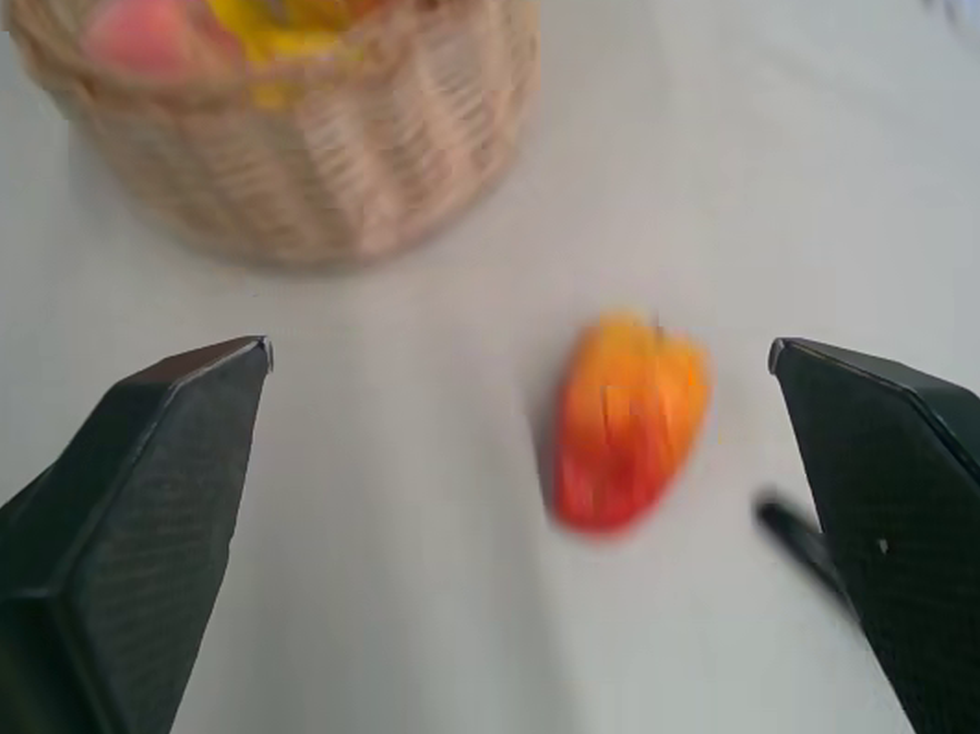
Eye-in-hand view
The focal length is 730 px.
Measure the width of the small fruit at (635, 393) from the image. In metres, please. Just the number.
0.043
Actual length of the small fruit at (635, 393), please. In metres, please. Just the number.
0.069
